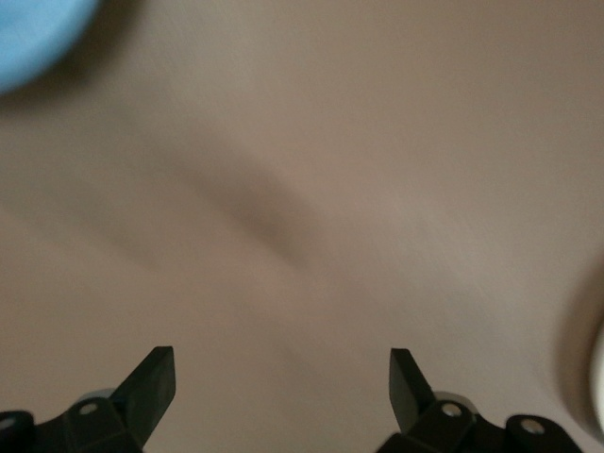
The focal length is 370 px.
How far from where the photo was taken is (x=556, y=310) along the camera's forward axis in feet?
0.821

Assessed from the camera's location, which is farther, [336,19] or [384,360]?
[384,360]

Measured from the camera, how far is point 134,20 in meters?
0.203

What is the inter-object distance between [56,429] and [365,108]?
203mm

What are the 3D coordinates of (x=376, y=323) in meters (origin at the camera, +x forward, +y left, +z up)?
(0.248, -0.048, -0.063)

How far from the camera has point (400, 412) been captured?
0.132 metres

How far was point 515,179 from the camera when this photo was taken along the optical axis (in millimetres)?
230

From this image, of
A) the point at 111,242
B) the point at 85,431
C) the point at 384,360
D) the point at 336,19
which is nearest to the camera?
the point at 85,431

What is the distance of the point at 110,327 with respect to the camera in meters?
0.243

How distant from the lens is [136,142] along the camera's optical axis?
0.218 metres

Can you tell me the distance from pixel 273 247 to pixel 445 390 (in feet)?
0.533

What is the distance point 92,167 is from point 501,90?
251mm

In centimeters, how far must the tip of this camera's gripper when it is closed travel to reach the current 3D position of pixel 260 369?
9.8

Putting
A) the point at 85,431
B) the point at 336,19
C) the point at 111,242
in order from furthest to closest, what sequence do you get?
the point at 111,242 > the point at 336,19 > the point at 85,431

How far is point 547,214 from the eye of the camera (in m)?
0.235

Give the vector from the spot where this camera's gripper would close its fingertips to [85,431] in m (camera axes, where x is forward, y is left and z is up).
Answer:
(-0.072, 0.046, 0.011)

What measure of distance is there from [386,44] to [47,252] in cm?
24.4

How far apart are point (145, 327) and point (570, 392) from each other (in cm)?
30.6

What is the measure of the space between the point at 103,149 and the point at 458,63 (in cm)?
21.7

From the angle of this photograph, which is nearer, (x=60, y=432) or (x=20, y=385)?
(x=60, y=432)

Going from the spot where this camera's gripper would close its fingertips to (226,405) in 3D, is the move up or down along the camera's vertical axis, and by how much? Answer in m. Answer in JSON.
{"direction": "down", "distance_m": 0.062}

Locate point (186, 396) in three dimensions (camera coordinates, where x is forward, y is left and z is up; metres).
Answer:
(0.256, 0.084, -0.117)

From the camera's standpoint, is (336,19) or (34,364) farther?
(34,364)

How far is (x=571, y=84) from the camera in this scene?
0.715 feet

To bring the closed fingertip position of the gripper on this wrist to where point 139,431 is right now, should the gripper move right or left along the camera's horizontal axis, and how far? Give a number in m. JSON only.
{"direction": "left", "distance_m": 0.043}

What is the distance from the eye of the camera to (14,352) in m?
0.245

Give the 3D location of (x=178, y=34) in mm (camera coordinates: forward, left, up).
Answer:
(206, 72, 111)
